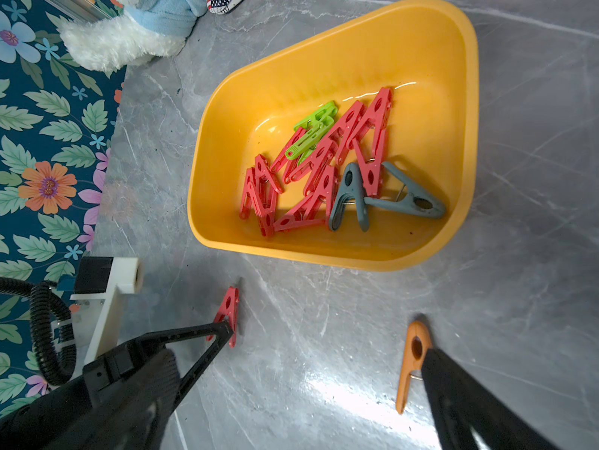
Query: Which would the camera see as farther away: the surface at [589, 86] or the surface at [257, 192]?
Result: The surface at [257, 192]
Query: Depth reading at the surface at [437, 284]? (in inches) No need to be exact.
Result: 7 in
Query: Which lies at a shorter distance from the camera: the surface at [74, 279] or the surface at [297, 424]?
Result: The surface at [297, 424]
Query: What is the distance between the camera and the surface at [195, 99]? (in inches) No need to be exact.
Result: 15 in
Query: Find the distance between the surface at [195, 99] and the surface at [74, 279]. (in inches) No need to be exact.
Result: 20 in
